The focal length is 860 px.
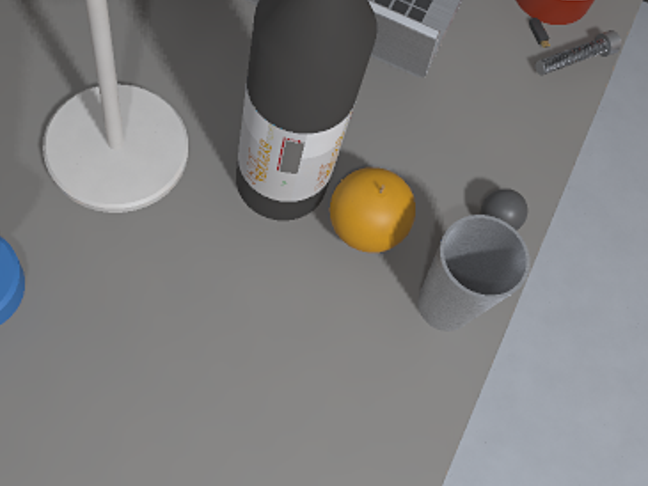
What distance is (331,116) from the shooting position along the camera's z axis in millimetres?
652

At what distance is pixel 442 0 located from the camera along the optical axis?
0.926m

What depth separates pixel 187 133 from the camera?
828 millimetres

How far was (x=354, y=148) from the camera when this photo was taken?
2.788 ft

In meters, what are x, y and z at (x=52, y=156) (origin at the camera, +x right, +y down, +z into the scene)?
(-0.252, -0.080, 0.781)

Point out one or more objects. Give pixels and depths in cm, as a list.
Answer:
- bolt (583, 52): 91.5 cm
- bottle (304, 78): 60.1 cm
- cup (478, 266): 76.4 cm

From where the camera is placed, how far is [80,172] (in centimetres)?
77.9

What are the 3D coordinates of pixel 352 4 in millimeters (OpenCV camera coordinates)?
(18, -158, 576)

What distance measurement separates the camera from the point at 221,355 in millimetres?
742

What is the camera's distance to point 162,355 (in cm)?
73.4

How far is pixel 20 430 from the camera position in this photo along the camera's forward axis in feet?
2.263
